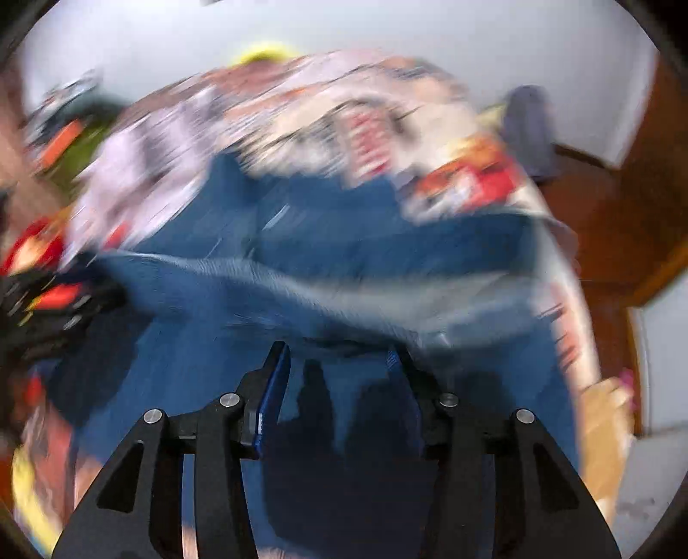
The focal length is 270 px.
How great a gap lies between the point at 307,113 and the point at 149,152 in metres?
0.281

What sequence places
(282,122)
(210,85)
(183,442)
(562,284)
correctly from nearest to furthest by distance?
(183,442) → (562,284) → (282,122) → (210,85)

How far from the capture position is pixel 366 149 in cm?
27.7

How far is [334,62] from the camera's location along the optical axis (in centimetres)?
36.2

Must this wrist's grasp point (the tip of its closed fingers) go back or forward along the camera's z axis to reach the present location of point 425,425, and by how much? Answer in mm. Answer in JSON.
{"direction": "back", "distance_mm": 61}

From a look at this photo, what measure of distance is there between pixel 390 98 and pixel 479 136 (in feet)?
0.449

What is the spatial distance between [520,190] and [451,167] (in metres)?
0.098

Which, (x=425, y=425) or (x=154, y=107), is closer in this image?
(x=425, y=425)

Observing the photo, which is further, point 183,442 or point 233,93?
point 233,93

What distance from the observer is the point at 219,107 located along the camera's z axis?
1.211 feet

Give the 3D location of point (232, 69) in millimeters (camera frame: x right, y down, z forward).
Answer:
(-215, -451, 383)

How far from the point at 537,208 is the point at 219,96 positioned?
21.84 inches

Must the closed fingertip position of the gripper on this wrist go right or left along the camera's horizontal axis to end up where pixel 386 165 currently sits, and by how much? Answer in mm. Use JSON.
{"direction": "right", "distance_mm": 57}

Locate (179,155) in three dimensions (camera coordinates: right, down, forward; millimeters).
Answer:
(-254, -211, 337)

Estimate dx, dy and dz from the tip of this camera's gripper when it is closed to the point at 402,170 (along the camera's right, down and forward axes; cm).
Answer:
(7.6, -16.8, 14.8)

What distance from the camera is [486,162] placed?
0.273 m

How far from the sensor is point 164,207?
0.319m

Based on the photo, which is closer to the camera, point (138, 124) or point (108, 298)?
point (108, 298)

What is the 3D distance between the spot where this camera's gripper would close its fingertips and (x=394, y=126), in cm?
29.3

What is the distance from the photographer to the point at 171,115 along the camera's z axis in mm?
340

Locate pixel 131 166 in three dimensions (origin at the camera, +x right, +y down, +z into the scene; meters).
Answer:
(-0.348, -0.203, 0.317)

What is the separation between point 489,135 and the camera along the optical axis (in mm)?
300

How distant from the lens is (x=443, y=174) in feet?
0.896

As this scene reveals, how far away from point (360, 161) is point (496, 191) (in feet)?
0.546

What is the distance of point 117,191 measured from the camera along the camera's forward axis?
313 mm

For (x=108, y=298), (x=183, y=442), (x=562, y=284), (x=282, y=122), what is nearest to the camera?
(x=183, y=442)

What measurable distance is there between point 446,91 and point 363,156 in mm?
251
